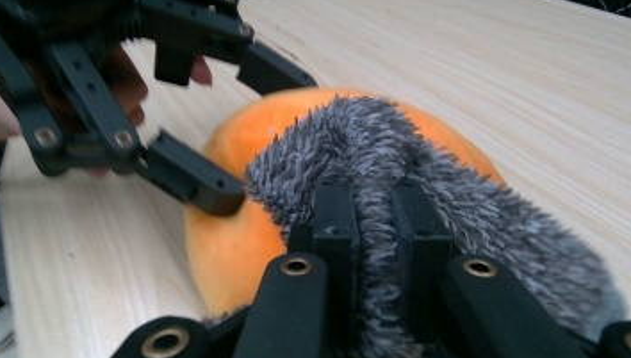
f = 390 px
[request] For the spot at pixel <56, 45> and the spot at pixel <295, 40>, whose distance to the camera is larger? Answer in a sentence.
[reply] The farther one is the spot at pixel <295, 40>.
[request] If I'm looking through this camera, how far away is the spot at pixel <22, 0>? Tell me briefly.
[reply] 13.7 cm or so.
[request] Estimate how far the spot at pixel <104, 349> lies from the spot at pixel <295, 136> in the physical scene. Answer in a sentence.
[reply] The distance is about 14.8 cm.
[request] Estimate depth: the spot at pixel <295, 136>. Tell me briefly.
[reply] Roughly 12.1 cm from the viewpoint.
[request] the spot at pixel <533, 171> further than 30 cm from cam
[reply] no
